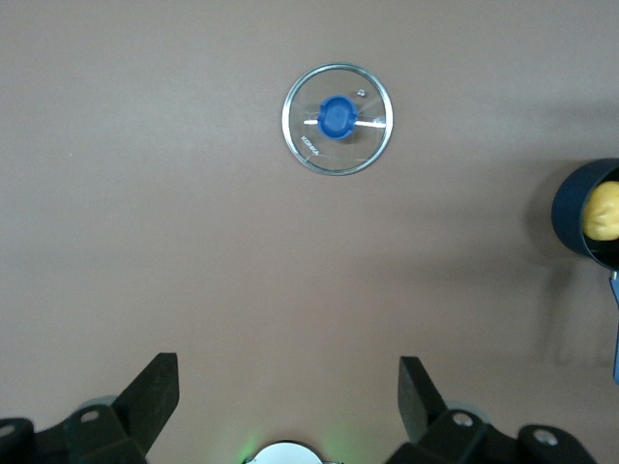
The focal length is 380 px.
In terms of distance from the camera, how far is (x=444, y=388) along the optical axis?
67.1 centimetres

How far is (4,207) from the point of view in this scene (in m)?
0.646

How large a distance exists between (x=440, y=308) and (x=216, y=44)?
566mm

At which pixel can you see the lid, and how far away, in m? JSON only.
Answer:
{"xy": [338, 119], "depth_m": 0.534}

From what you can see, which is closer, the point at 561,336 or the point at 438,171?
the point at 438,171

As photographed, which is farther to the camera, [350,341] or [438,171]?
[350,341]

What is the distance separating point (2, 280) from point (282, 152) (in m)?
0.561

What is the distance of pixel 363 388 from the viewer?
679 mm

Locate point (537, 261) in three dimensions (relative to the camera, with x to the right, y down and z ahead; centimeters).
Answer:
(37.4, 4.2, 62.0)

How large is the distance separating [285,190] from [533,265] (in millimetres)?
431

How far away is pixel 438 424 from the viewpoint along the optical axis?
0.103 meters

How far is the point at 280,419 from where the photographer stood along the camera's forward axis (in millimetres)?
700

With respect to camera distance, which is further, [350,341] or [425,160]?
[350,341]

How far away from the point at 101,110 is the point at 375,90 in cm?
44.5

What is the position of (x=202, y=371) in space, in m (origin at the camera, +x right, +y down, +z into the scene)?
(-0.203, 0.250, 0.690)

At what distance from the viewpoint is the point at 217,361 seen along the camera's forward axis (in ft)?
2.243

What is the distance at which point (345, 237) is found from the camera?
62.8 centimetres

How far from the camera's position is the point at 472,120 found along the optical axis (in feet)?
1.915
